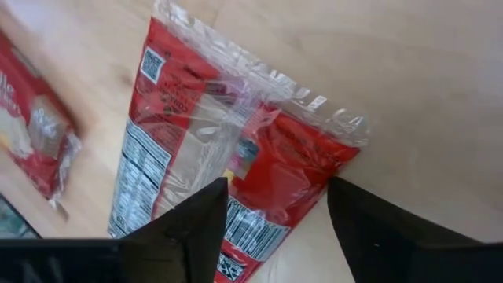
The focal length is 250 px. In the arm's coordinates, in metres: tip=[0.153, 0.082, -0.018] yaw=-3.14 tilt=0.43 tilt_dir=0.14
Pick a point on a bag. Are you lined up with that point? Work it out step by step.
Bag: pixel (228, 149)
Going straight down, the gripper lands at: (276, 186)
Offset right in the picture ~ -0.015 m
Offset up in the picture ~ 0.021 m
Picture right, in the arm's axes = (cos(yaw), sin(yaw)) = (cos(-3.14), sin(-3.14)) = (-1.000, -0.002)
Picture up, in the arm's axes = (-sin(yaw), cos(yaw)) = (0.002, -1.000)
Move = offset right * picture right + offset up * picture up = -0.015 * (-1.000, -0.002) + 0.021 * (0.002, -1.000) = (0.015, -0.021) m
Goal = tip + move = (0.153, 0.082) + (0.015, -0.021) = (0.168, 0.061) m
Distance to move = sqrt(0.015**2 + (-0.021)**2) = 0.026 m
Lined up (within 0.02 m)? 0.026 >= 0.02, so no
